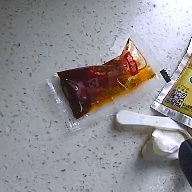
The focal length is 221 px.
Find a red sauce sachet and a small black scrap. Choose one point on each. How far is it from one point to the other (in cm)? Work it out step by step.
Red sauce sachet: pixel (102, 85), depth ≈ 20.0 cm
Small black scrap: pixel (165, 75), depth ≈ 21.5 cm
Gap in the image plane ≈ 6.7 cm
Depth gap = 21.5 - 20.0 = 1.5 cm
Straight-line distance = √(gap in the image plane² + depth gap²) = √(6.7² + 1.5²) = 6.9 cm
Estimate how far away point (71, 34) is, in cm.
22.2
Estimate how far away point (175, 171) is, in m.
0.186
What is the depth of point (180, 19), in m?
0.237
